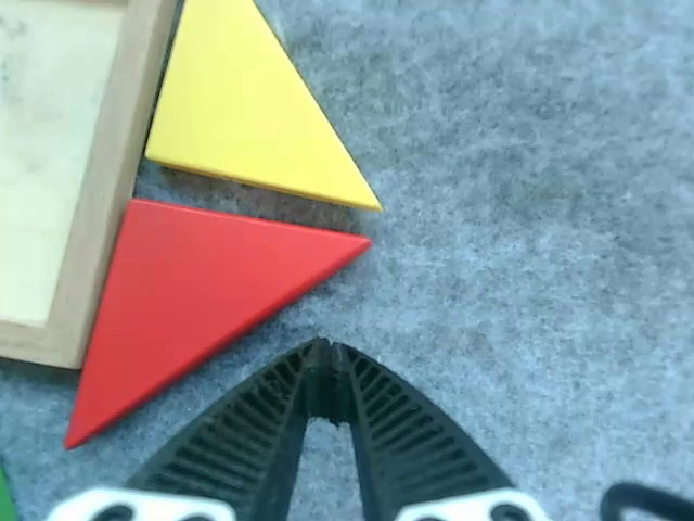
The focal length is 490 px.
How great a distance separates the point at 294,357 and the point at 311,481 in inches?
1.50

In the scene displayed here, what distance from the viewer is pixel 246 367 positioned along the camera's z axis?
0.442 feet

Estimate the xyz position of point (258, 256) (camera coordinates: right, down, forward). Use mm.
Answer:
(-27, -1, 130)

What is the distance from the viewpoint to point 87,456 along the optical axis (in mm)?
132

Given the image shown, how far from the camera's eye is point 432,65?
145 mm

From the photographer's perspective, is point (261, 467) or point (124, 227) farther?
point (124, 227)

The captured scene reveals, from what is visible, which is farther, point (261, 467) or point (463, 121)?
point (463, 121)

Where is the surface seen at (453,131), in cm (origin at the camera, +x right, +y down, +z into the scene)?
(2.7, -3.7, 14.2)

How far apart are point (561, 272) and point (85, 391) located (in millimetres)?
130

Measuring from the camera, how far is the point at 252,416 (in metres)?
0.095

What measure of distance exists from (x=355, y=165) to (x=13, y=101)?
104 millimetres

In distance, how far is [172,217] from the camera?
0.429 ft

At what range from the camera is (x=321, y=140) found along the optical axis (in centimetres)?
13.3

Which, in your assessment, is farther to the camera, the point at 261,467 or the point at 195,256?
the point at 195,256

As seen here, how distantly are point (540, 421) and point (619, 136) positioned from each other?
0.083m

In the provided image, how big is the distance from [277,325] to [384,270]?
34mm

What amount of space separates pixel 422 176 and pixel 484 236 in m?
0.025

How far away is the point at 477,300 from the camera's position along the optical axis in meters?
0.136

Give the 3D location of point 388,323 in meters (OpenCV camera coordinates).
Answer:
(0.008, 0.017, 0.135)

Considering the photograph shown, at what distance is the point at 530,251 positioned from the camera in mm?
138

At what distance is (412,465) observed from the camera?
0.285 ft
